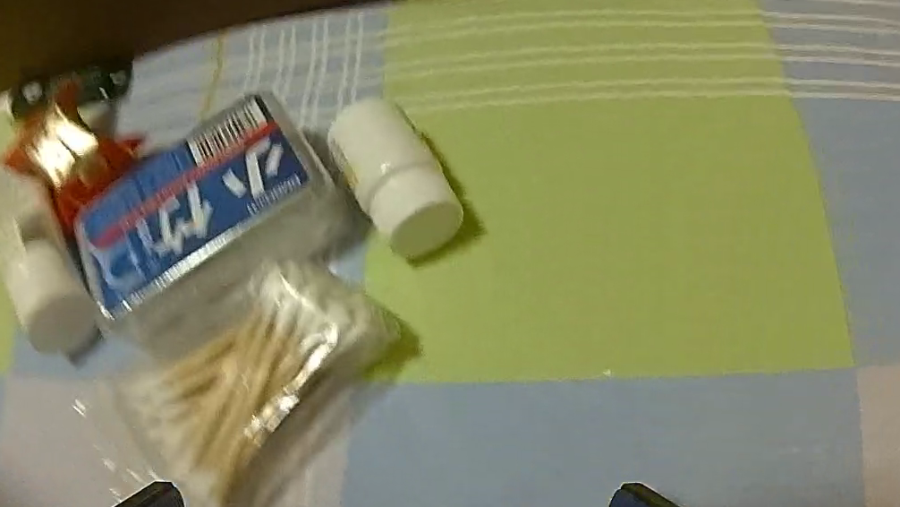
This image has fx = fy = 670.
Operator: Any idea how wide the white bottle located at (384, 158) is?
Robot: Somewhere near 26 mm.
